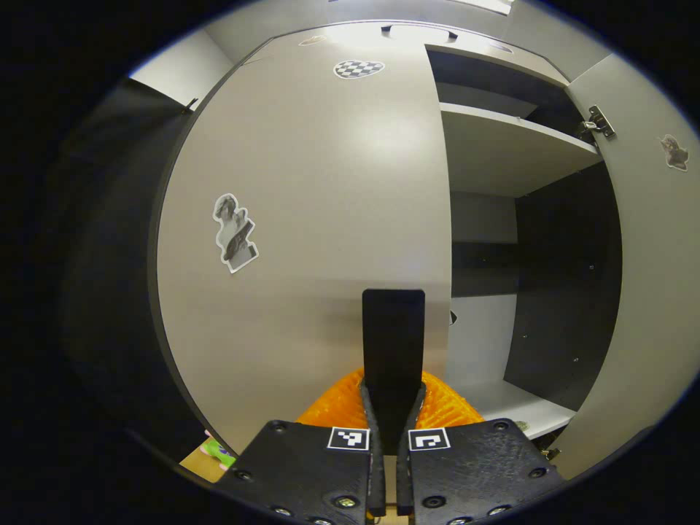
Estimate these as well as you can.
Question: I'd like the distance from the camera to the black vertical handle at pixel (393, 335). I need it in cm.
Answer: 10.8 cm

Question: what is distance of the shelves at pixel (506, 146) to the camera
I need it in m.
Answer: 0.196 m

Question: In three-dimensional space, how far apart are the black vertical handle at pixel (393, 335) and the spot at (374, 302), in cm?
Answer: 2.1 cm

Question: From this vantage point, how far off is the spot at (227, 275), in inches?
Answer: 5.9 in

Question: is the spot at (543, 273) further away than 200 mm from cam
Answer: Yep

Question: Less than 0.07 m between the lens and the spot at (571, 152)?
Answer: Nope

